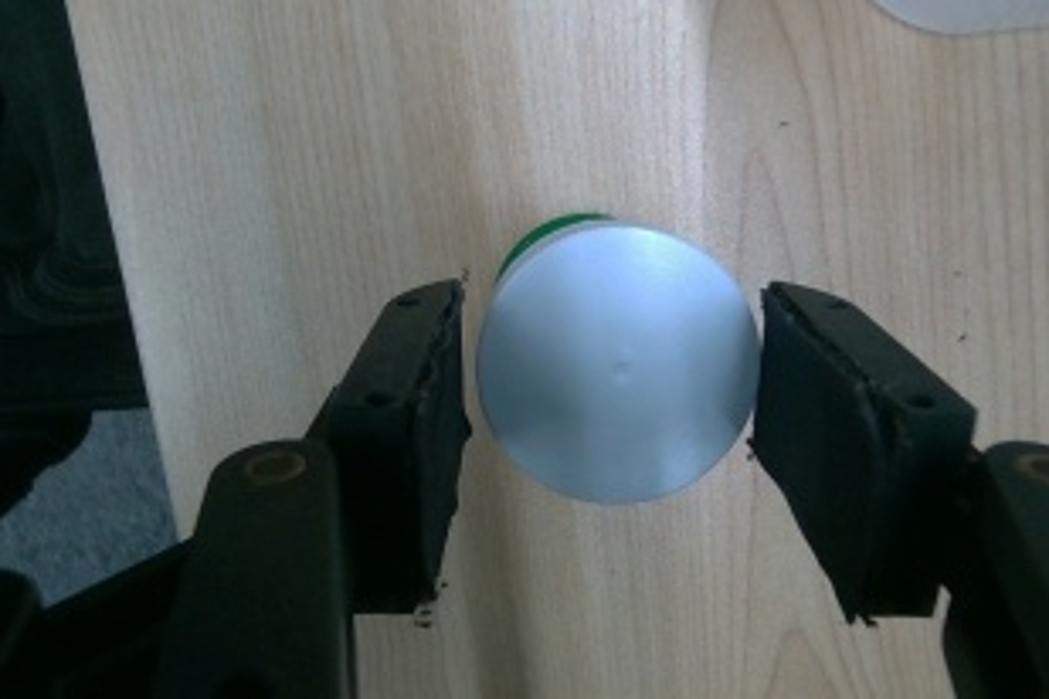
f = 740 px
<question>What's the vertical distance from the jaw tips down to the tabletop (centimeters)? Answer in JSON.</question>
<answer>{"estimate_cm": 4.5}</answer>
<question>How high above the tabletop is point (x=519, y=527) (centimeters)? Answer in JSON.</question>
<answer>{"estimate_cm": 0.0}</answer>
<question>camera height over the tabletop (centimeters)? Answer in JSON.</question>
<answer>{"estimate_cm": 15.5}</answer>
